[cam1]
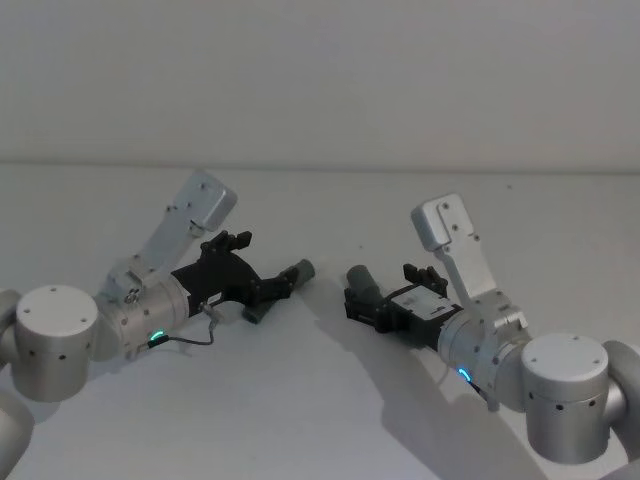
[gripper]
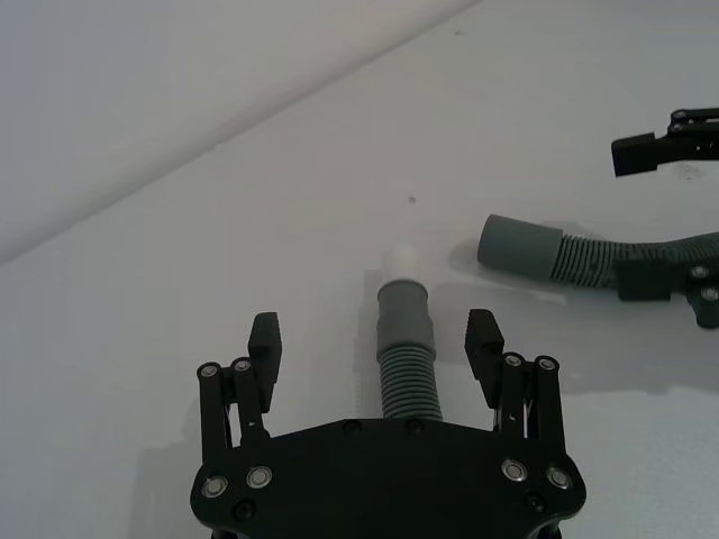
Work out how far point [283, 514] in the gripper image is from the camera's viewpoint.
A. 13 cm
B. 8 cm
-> B
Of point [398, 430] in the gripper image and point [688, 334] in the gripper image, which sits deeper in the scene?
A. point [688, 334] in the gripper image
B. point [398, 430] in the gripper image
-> A
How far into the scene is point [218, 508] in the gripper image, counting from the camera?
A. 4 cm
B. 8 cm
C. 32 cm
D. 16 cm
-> B
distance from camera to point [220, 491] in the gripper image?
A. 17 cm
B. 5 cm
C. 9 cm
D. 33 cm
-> C
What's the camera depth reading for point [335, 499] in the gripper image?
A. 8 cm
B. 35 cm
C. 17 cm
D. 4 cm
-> A
